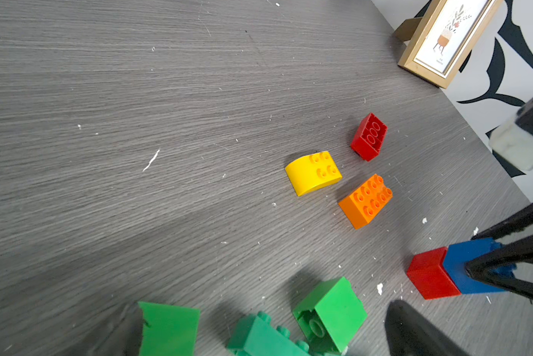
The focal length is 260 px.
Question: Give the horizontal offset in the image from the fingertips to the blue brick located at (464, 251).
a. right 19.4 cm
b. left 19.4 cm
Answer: a

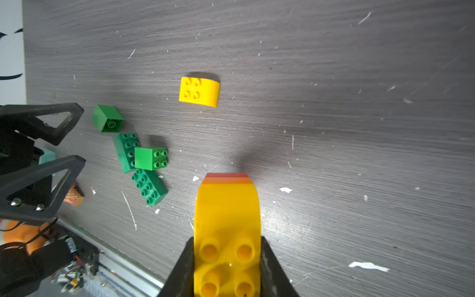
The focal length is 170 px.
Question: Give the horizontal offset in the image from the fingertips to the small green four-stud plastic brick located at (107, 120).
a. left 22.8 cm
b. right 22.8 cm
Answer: a

